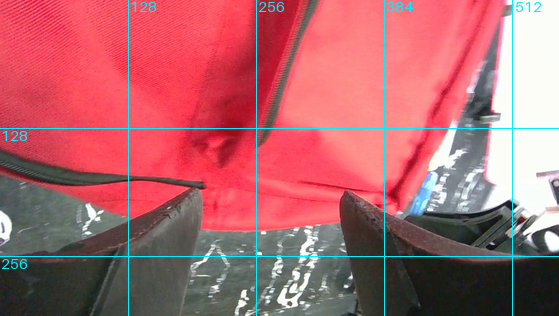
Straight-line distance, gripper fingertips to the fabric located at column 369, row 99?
The fabric located at column 369, row 99 sits 13.0 centimetres from the gripper's fingertips.

